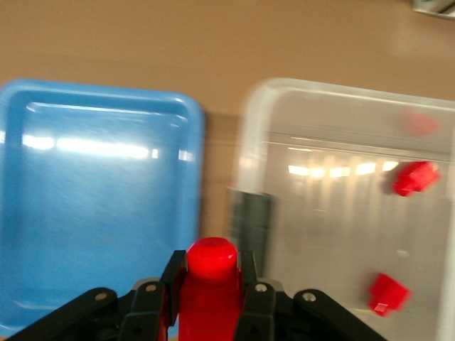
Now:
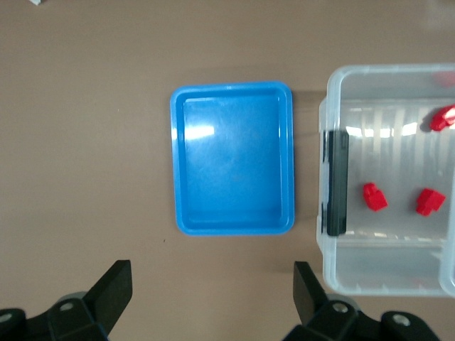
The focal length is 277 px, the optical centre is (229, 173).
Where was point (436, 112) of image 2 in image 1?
[401, 169]
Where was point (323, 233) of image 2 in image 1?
out of view
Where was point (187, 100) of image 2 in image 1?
[31, 103]
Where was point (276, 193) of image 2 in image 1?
hidden
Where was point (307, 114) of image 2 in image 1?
[225, 150]
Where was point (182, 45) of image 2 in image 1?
[32, 13]
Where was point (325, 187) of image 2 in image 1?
hidden
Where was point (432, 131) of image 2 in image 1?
[396, 194]
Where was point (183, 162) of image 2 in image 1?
[13, 206]
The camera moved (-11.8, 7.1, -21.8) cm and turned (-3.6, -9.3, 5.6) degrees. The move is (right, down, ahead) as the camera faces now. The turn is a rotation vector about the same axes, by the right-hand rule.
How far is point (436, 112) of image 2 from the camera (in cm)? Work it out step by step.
Same point in image 1: (401, 169)
Lens distortion: small
Corrected for the turn = (401, 169) rotated by (3.6, 9.3, -5.6) degrees = (470, 128)
Disparity in x = 470 - 436 = 34 px
Pixels from centre = 470 - 229 = 241 px
Depth = (focal length * move right - pixels from centre * move ahead) / disparity = (277 * (-11.8) - 241 * (-21.8)) / 34 = (-3268.6 - (-5253.8)) / 34 = 1985.2 / 34 = 58.4 cm
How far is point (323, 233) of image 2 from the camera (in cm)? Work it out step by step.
Same point in image 1: out of view, so can't triangulate
Estimated depth ≈ 47.1 cm
